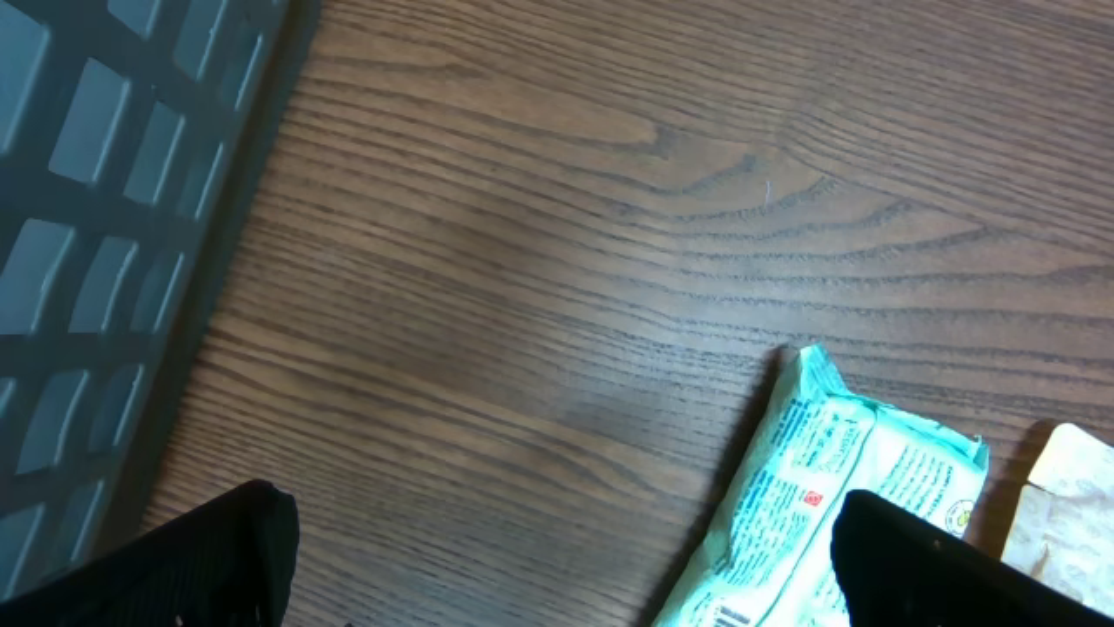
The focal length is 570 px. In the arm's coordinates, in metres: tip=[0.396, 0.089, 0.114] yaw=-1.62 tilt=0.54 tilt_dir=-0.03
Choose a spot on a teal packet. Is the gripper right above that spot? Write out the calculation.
Teal packet: at (838, 443)
Spot straight below the gripper: (560, 431)
Offset right in the image ~ 0.091 m
Offset up in the image ~ 0.000 m
Image right, in the arm's axes = (cos(yaw), sin(yaw)) = (cos(-1.62), sin(-1.62)) = (-0.049, -0.999)
Image up, in the arm's axes = (-sin(yaw), cos(yaw)) = (0.999, -0.049)
Move = offset right * image right + offset up * image up = 0.091 * (-0.049, -0.999) + 0.000 * (0.999, -0.049) = (-0.004, -0.091) m
New position = tip + move = (0.396, 0.089) + (-0.004, -0.091) = (0.392, -0.002) m
Distance to move = sqrt((-0.004)**2 + (-0.091)**2) = 0.091 m
Lined up (within 0.02 m)? 0.091 >= 0.02, so no
